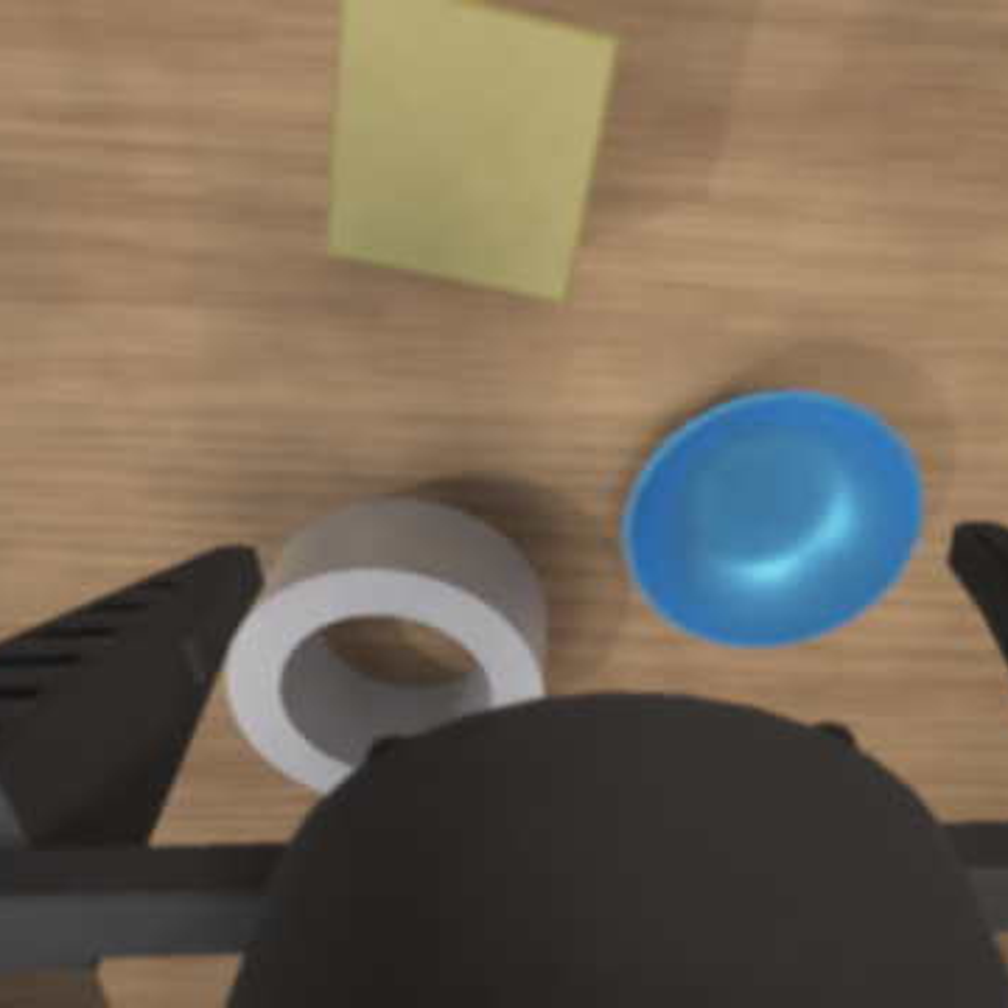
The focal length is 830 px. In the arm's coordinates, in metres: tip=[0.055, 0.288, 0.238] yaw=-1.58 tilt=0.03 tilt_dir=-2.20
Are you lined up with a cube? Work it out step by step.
Cube: pixel (466, 141)
Spot straight below the gripper: (584, 277)
Gap right in the picture ≈ -0.027 m
Gap up in the picture ≈ 0.049 m
Picture right, in the arm's axes = (cos(yaw), sin(yaw)) = (cos(-1.58), sin(-1.58)) = (-0.009, -1.000)
Picture up, in the arm's axes = (-sin(yaw), cos(yaw)) = (1.000, -0.009)
Move = gap right × picture right + gap up × picture up = -0.027 × (-0.009, -1.000) + 0.049 × (1.000, -0.009) = (0.049, 0.027) m
New position = tip + move = (0.055, 0.288) + (0.049, 0.027) = (0.104, 0.315) m
Distance to move = √(0.049² + 0.027²) = 0.056 m
Lined up (within 0.02 m)? 0.056 ≥ 0.02, so no
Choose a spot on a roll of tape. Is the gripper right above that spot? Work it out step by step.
Roll of tape: pixel (393, 575)
Spot straight below the gripper: (584, 277)
Gap right in the picture ≈ -0.066 m
Gap up in the picture ≈ -0.083 m
Picture right, in the arm's axes = (cos(yaw), sin(yaw)) = (cos(-1.58), sin(-1.58)) = (-0.009, -1.000)
Picture up, in the arm's axes = (-sin(yaw), cos(yaw)) = (1.000, -0.009)
Move = gap right × picture right + gap up × picture up = -0.066 × (-0.009, -1.000) + (-0.083) × (1.000, -0.009) = (-0.082, 0.067) m
New position = tip + move = (0.055, 0.288) + (-0.082, 0.067) = (-0.027, 0.355) m
Distance to move = √((-0.082)² + 0.067²) = 0.106 m
Lined up (within 0.02 m)? 0.106 ≥ 0.02, so no
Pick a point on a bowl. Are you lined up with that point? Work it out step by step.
Bowl: pixel (774, 519)
Spot straight below the gripper: (584, 277)
Gap right in the picture ≈ 0.070 m
Gap up in the picture ≈ -0.093 m
Picture right, in the arm's axes = (cos(yaw), sin(yaw)) = (cos(-1.58), sin(-1.58)) = (-0.009, -1.000)
Picture up, in the arm's axes = (-sin(yaw), cos(yaw)) = (1.000, -0.009)
Move = gap right × picture right + gap up × picture up = 0.070 × (-0.009, -1.000) + (-0.093) × (1.000, -0.009) = (-0.094, -0.069) m
New position = tip + move = (0.055, 0.288) + (-0.094, -0.069) = (-0.039, 0.219) m
Distance to move = √((-0.094)² + (-0.069)²) = 0.117 m
Lined up (within 0.02 m)? 0.117 ≥ 0.02, so no
